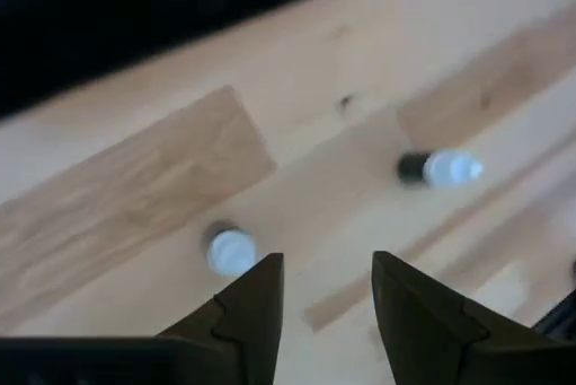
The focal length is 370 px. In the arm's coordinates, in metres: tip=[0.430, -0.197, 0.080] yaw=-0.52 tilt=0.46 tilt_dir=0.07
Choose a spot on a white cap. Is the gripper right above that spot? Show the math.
White cap: pixel (231, 248)
Going straight down, the gripper lands at: (257, 231)
Error right in the image: about -0.021 m
Error up in the image: about 0.000 m
Image right, in the arm's axes = (cos(yaw), sin(yaw)) = (cos(-0.52), sin(-0.52)) = (0.868, -0.497)
Image up, in the arm's axes = (-sin(yaw), cos(yaw)) = (0.497, 0.868)
Move = error right * image right + error up * image up = -0.021 * (0.868, -0.497) + 0.000 * (0.497, 0.868) = (-0.018, 0.010) m
Goal = tip + move = (0.430, -0.197) + (-0.018, 0.010) = (0.412, -0.187) m
Distance to move = sqrt((-0.018)^2 + 0.010^2) = 0.021 m
Lined up (within 0.02 m)? 0.021 >= 0.02, so no
